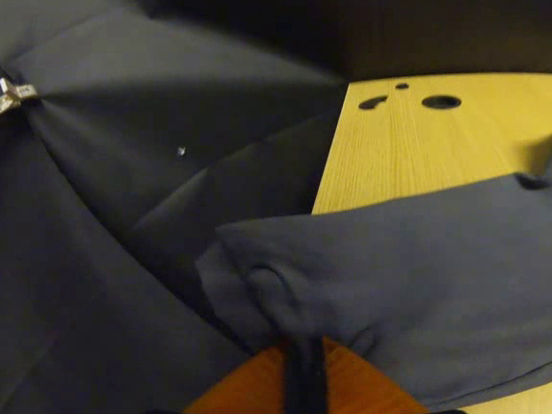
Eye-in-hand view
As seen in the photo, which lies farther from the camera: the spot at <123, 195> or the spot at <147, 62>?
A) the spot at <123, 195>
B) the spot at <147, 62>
A) the spot at <123, 195>
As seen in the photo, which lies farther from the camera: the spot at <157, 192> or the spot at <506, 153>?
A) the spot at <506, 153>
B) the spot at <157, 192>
B) the spot at <157, 192>
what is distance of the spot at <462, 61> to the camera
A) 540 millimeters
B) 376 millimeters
B) 376 millimeters
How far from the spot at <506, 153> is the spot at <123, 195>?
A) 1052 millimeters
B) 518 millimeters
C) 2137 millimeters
B) 518 millimeters
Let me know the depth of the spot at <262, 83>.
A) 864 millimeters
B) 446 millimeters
B) 446 millimeters
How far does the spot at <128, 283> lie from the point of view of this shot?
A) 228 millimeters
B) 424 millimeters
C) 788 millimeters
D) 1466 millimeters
B) 424 millimeters
